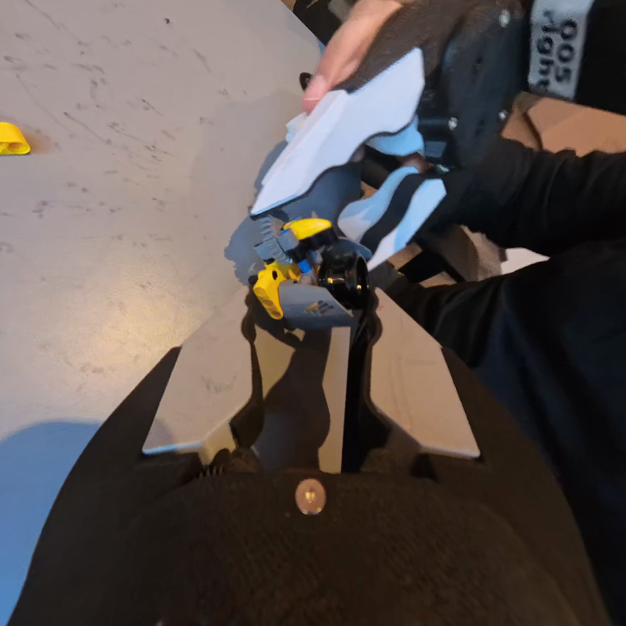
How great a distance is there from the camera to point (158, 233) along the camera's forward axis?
0.441 ft

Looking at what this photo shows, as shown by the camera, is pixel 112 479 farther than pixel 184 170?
No

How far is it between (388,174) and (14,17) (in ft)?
0.79

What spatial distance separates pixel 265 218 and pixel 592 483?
25.2 cm

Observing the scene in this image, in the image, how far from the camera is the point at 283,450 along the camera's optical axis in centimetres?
14.4

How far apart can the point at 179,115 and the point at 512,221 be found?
38.8 cm

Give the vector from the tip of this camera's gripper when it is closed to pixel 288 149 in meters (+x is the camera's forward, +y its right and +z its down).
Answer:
(-0.034, -0.011, -0.058)

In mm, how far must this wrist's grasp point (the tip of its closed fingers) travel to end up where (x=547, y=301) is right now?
209

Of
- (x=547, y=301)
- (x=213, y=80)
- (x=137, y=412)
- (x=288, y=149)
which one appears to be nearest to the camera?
(x=137, y=412)

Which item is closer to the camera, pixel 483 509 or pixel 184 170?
pixel 483 509

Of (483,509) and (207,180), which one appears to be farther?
(207,180)

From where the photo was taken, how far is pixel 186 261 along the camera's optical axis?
0.455ft

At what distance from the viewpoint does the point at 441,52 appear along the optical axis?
119mm

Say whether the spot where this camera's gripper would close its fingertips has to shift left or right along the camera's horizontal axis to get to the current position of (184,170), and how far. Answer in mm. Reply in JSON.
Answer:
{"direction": "left", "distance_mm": 73}

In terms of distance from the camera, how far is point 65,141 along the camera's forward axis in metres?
0.12

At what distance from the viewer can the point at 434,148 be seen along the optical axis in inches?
6.03

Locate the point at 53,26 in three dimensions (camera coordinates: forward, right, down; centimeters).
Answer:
(12.8, -12.7, -14.0)

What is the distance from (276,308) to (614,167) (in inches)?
15.23

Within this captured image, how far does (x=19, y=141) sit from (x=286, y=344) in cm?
14.5

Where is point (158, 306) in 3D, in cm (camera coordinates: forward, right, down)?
(12.6, -7.4, -0.3)

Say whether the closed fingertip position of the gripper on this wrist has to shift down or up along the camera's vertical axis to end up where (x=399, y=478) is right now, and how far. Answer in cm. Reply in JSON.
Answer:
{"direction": "down", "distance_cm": 4.8}

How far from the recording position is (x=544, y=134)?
10.524ft

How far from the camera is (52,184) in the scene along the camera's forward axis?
0.374 feet

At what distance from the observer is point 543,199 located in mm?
312

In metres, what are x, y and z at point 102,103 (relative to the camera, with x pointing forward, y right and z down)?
(0.133, -0.107, -0.106)

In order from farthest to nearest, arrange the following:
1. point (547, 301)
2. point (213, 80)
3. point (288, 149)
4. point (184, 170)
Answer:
1. point (547, 301)
2. point (213, 80)
3. point (184, 170)
4. point (288, 149)

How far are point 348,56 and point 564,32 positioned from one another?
0.09m
